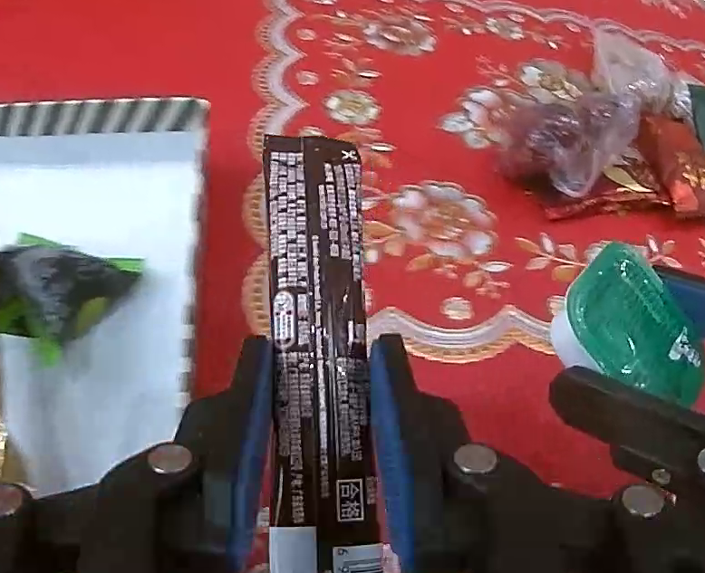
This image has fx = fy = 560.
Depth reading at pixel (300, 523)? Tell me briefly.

109mm or so.

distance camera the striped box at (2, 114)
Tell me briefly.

Around 198mm.

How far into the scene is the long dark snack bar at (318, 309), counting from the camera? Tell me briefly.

127mm.

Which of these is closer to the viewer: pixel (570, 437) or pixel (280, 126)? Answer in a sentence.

The nearer one is pixel (570, 437).

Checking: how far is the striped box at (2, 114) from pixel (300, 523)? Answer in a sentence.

It's about 206mm.

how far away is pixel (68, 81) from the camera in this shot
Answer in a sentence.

It's roughly 262mm from the lens.

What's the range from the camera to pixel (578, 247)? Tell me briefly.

253mm from the camera.

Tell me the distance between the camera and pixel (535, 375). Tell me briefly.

Roughly 214mm from the viewpoint.

